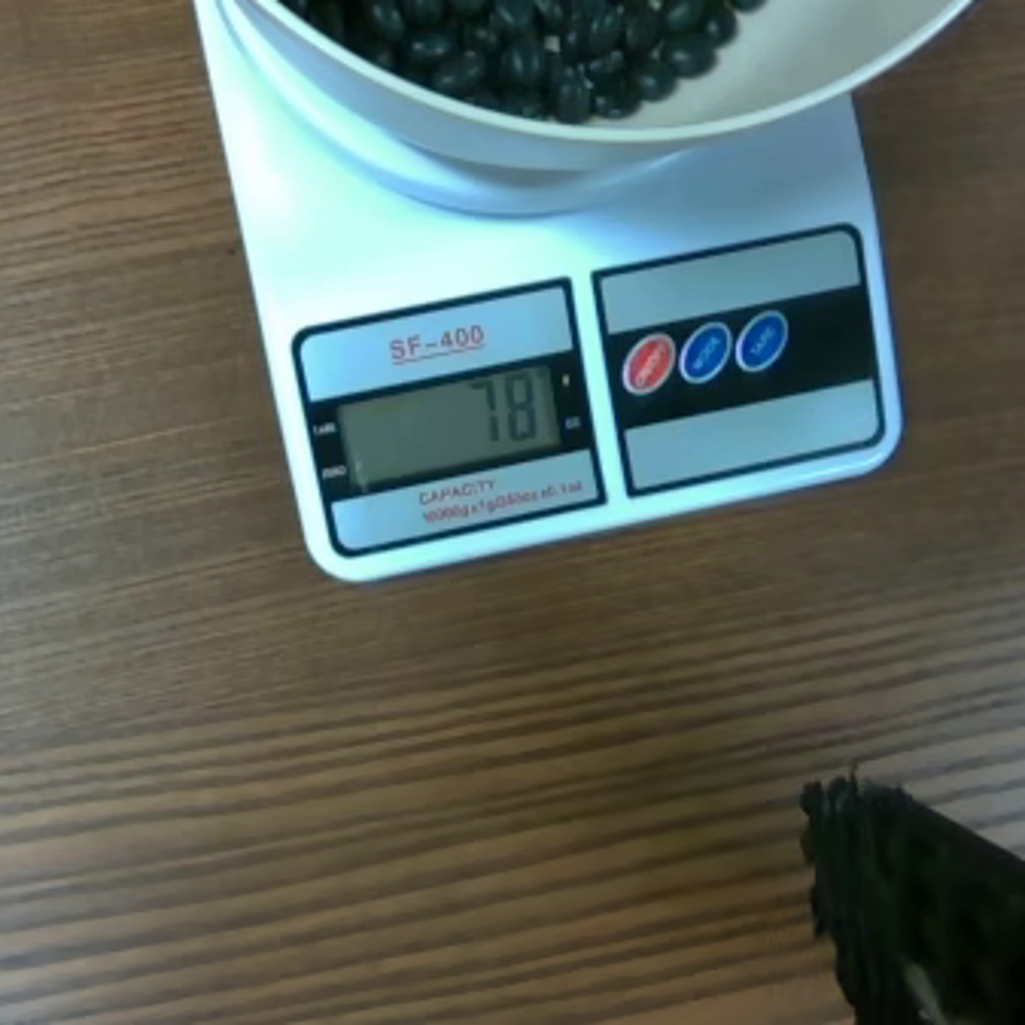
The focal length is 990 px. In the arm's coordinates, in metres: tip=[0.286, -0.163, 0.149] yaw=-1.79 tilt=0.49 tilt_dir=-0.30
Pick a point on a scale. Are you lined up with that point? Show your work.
Scale: at (588, 387)
Spot straight below the gripper: (347, 629)
Offset right in the picture: about 0.056 m
Offset up in the picture: about 0.061 m
Picture right, in the arm's axes = (cos(yaw), sin(yaw)) = (cos(-1.79), sin(-1.79)) = (-0.217, -0.976)
Picture up, in the arm's axes = (-sin(yaw), cos(yaw)) = (0.976, -0.217)
Move = offset right * picture right + offset up * picture up = 0.056 * (-0.217, -0.976) + 0.061 * (0.976, -0.217) = (0.047, -0.068) m
Goal = tip + move = (0.286, -0.163) + (0.047, -0.068) = (0.333, -0.231) m
Length of the move = sqrt(0.047^2 + (-0.068)^2) = 0.083 m
Lined up (within 0.02 m)? 0.083 >= 0.02, so no
